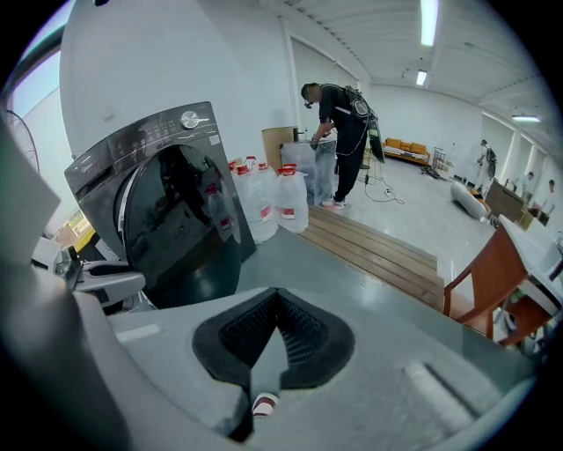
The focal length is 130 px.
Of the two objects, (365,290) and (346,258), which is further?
(346,258)

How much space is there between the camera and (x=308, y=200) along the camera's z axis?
167.0cm

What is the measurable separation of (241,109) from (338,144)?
1034mm

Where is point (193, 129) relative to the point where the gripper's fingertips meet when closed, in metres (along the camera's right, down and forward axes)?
(-0.294, -0.379, 0.258)

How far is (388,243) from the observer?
37.06 inches

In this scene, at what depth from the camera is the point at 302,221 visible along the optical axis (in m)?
1.032

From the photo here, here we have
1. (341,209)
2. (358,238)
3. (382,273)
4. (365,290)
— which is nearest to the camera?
(365,290)

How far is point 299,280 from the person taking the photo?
0.660 meters

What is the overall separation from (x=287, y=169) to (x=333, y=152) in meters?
1.043

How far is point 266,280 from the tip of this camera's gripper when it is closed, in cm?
63.3

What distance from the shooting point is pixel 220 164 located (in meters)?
0.493

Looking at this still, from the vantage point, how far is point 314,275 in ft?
2.216

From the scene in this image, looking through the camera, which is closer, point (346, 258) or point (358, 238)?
point (346, 258)

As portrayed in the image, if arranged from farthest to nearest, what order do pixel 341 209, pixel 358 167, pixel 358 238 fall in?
pixel 341 209
pixel 358 167
pixel 358 238

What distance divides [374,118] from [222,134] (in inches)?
55.72

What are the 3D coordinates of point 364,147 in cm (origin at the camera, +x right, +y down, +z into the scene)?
(90.3, -78.9, 115.4)

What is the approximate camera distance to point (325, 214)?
140.1 centimetres

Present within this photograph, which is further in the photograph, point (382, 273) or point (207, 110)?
point (382, 273)

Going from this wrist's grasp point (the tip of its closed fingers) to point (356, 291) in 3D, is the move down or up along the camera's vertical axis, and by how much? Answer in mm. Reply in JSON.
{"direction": "down", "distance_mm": 291}

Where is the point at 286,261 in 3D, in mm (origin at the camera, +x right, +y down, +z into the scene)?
(42, 234, 774)

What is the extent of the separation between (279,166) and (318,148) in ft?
1.867

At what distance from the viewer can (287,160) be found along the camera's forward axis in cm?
156.1

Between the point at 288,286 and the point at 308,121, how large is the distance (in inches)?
88.38

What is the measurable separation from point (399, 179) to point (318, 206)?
2292mm

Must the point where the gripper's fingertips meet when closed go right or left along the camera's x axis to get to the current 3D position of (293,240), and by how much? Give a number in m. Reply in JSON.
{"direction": "right", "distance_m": 0.103}

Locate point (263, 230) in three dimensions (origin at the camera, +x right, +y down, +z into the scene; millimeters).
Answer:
(-105, 55, 872)

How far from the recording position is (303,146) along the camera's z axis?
50.84 inches
